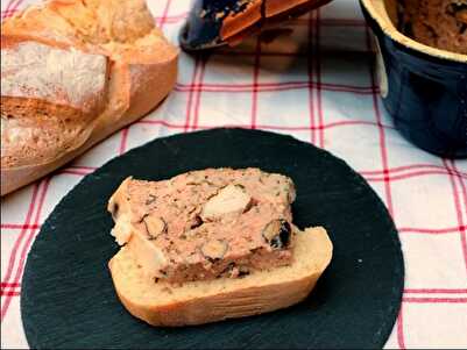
longest side of the slice of baguette at column 221, row 290: 0.110 metres
depth reading for the slice of baguette at column 221, row 290: 0.523 metres
